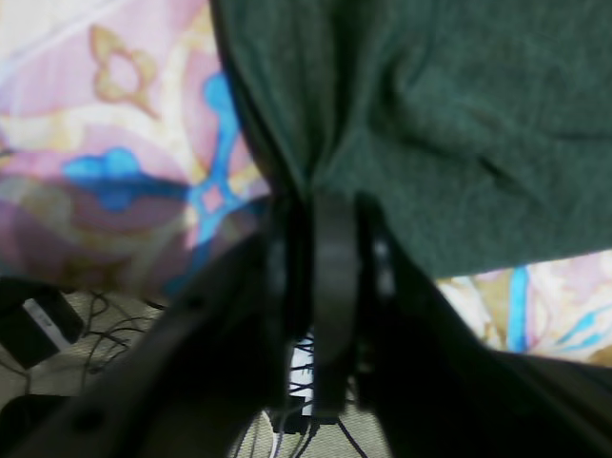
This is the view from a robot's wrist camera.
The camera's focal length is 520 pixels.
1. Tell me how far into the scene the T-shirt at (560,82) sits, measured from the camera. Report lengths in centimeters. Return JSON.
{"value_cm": 11.8}
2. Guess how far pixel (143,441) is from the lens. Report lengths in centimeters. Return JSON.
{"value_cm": 6.2}
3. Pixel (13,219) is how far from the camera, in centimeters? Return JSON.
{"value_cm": 10.9}
